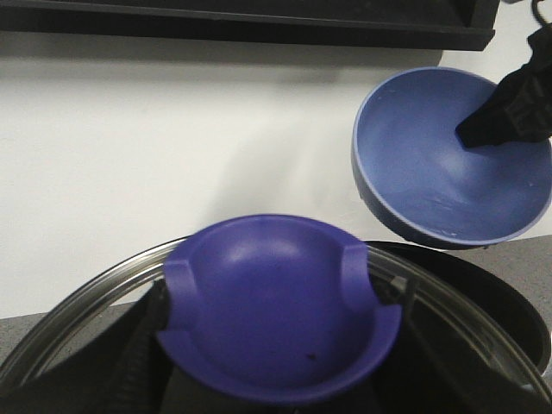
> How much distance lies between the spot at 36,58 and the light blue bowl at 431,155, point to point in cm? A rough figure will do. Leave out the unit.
37
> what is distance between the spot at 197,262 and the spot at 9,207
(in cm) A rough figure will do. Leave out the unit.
41
